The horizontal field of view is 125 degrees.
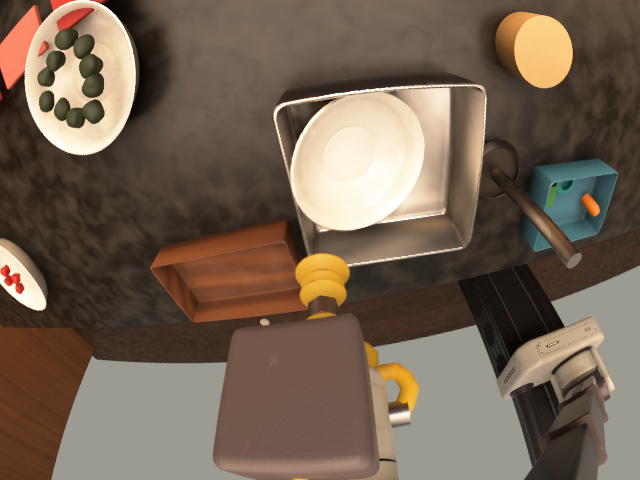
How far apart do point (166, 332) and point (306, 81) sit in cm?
246.1

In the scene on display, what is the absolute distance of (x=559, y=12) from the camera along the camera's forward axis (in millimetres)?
200

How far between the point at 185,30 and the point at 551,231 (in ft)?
1.429

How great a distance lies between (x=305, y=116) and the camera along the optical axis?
30.9cm

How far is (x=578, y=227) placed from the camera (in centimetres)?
38.7

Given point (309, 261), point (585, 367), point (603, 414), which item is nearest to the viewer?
point (309, 261)

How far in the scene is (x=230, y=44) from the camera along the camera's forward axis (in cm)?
25.6

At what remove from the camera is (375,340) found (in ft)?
7.260

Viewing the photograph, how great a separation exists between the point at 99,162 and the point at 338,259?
400 millimetres

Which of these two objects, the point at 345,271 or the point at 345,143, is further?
the point at 345,143

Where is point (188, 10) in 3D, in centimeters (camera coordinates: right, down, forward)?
(-14.1, -24.6, 22.5)

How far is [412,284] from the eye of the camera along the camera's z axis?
490 millimetres

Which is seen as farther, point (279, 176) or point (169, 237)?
point (169, 237)

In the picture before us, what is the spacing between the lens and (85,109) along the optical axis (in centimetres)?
22.6

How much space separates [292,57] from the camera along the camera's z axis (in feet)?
0.884

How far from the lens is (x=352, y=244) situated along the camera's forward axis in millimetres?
375

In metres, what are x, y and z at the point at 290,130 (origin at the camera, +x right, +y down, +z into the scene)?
(-0.033, -0.122, 0.311)

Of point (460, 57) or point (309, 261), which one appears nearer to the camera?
point (309, 261)

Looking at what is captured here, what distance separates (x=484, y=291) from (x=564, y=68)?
1071mm

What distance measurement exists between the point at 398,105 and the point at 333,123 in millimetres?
70

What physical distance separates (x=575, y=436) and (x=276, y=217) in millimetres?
471

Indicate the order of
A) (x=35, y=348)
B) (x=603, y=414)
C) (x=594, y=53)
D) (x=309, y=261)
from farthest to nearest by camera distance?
(x=35, y=348) → (x=603, y=414) → (x=594, y=53) → (x=309, y=261)

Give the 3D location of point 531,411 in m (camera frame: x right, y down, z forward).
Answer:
(0.651, 0.528, 0.630)
